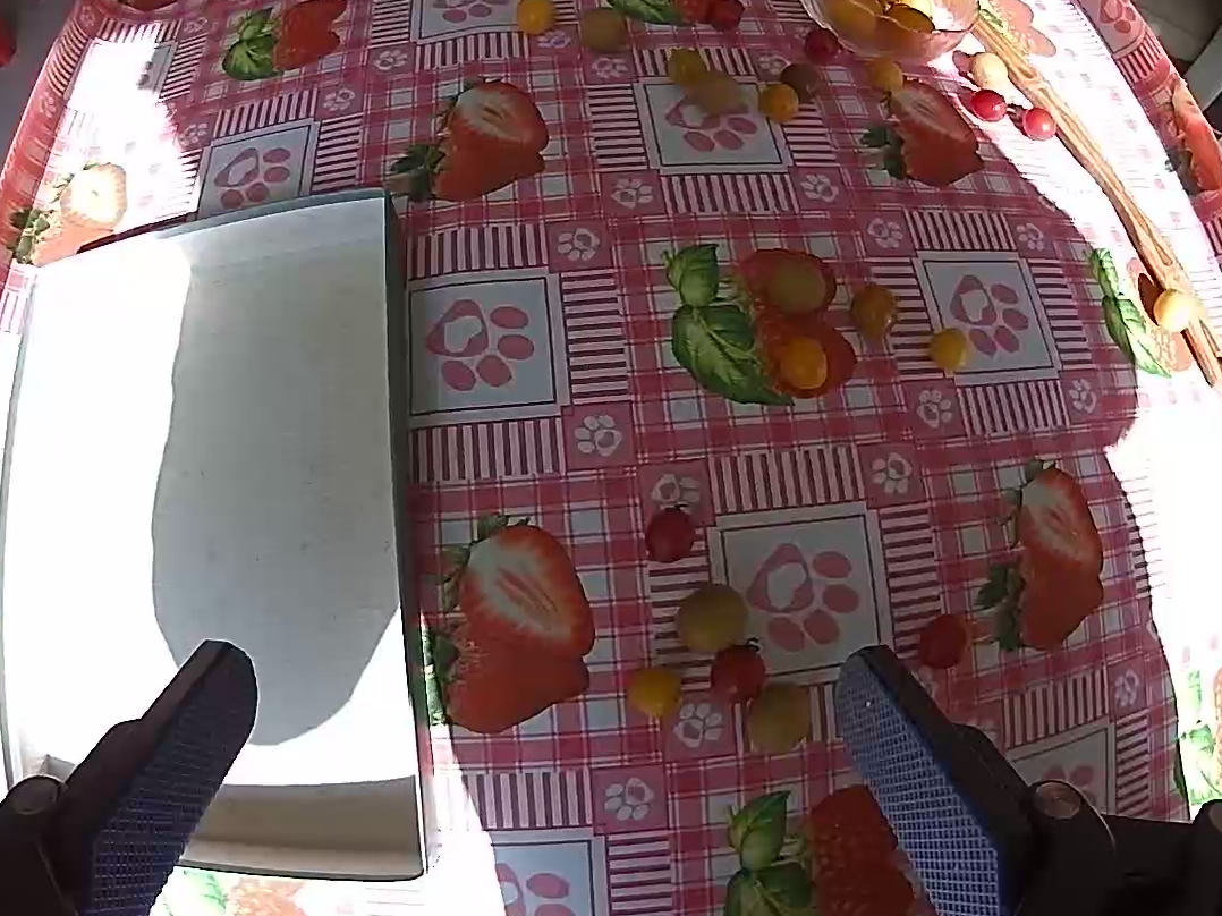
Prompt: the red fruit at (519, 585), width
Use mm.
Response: 48

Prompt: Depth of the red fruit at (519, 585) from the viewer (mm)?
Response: 278

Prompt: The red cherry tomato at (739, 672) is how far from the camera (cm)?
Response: 25.9

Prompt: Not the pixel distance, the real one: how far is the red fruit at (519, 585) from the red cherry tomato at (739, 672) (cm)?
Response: 9.5

